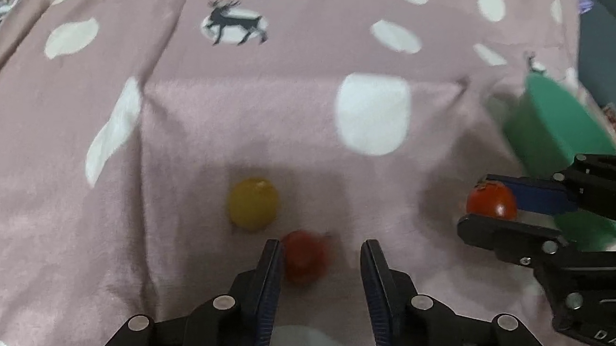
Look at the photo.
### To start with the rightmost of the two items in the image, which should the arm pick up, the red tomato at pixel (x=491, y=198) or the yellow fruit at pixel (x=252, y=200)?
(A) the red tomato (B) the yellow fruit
A

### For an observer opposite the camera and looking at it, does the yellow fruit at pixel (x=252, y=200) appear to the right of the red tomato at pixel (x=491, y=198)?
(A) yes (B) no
A

